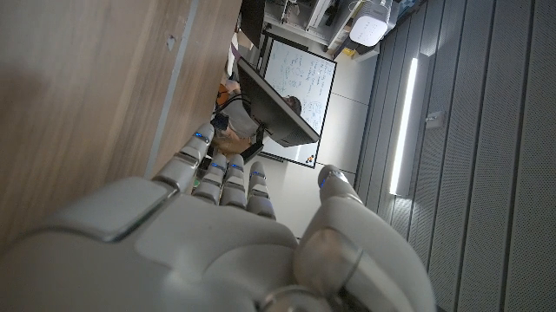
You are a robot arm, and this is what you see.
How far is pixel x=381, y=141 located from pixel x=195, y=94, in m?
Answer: I'd say 2.222 metres.
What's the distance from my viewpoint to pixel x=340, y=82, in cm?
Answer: 247.8 centimetres from the camera.
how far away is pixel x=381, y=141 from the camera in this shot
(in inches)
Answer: Looks like 83.7 inches.
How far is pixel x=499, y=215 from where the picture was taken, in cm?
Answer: Roughly 107.2 centimetres from the viewpoint.
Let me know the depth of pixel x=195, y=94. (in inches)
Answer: It's roughly 13.7 inches from the lens.
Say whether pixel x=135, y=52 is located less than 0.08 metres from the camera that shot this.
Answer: no
